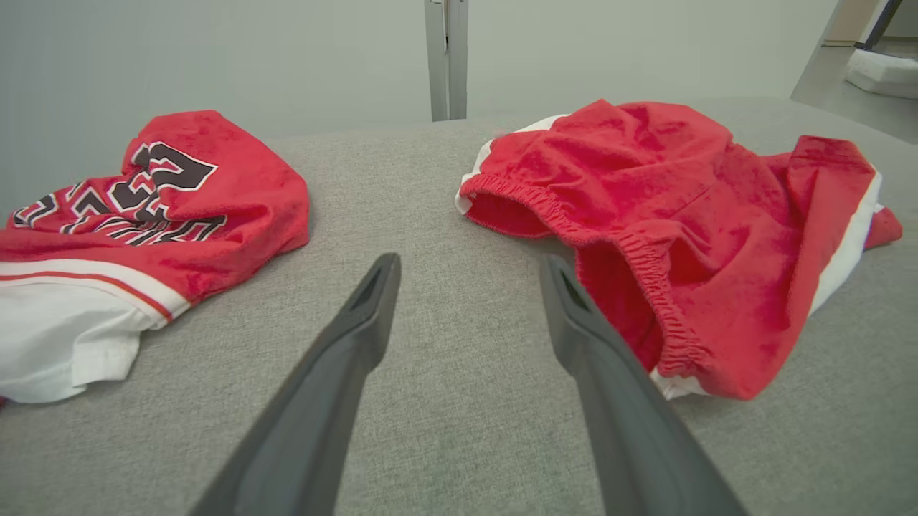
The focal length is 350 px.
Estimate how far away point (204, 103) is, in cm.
61.0
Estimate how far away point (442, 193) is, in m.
0.293
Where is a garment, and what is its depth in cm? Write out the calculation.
Location: (715, 231)
Edges: (580, 110), (809, 314)
Span in pixels = sqrt((809 - 580)^2 + (314 - 110)^2) = 307 px
True span ≈ 21.5 cm
Depth = focal length * true span / span in pixels = 350 * 21.5 / 307 = 24.5 cm
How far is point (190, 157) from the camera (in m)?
0.259
